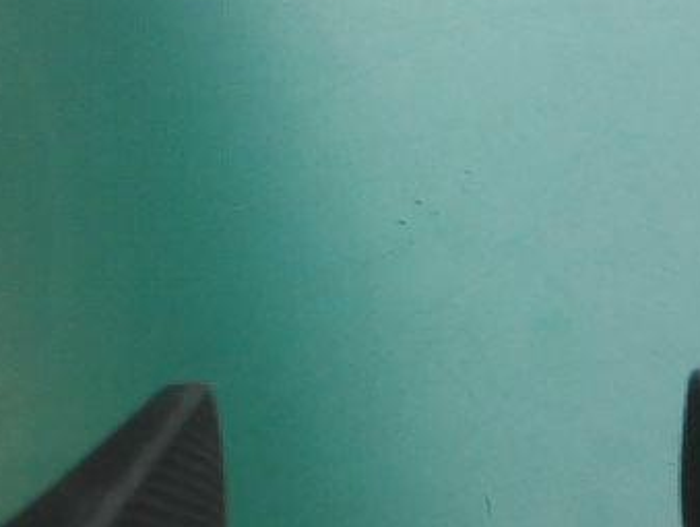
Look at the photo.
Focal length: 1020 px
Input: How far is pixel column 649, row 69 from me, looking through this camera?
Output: 48.5 centimetres
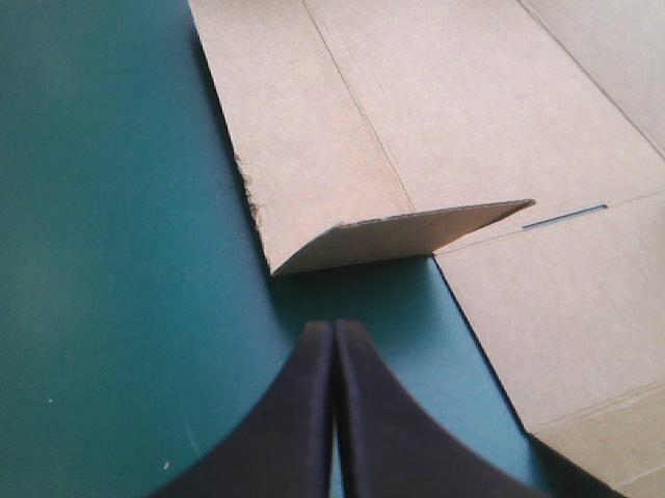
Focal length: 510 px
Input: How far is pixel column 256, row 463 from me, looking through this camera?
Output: 6.5 centimetres
